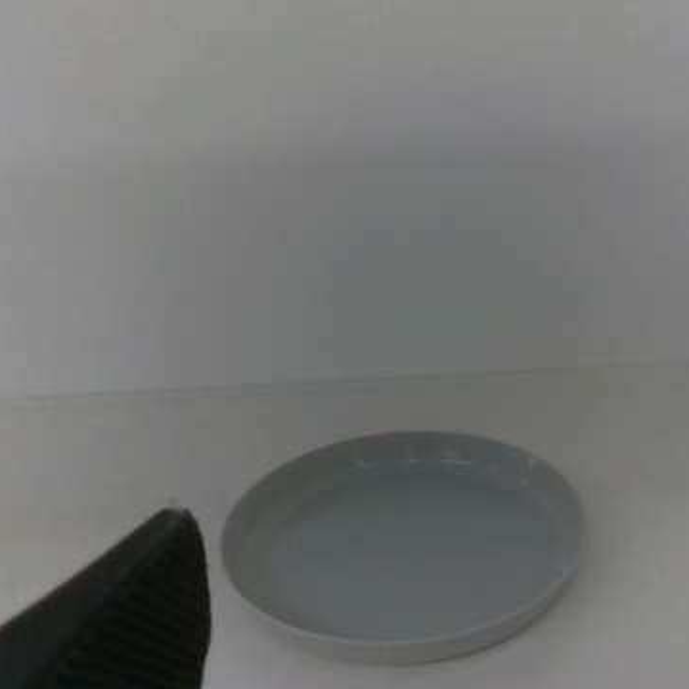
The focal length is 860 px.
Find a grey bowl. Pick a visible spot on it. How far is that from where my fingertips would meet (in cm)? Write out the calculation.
Where the fingertips would meet: at (473, 573), depth ≈ 11.9 cm
Grey bowl: at (408, 546), depth ≈ 45.5 cm
Ahead = object depth − fingertip depth = 45.5 − 11.9 = 33.6 cm
Right of the fingertips ≈ -1.5 cm
Down from the fingertips ≈ 7.5 cm
Total distance = √(ahead² + right² + down²) = √(33.6² + (-1.5)² + 7.5²) = 34.5 cm
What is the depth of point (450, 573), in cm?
43.4
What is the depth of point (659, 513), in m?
0.480
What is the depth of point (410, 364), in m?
0.667
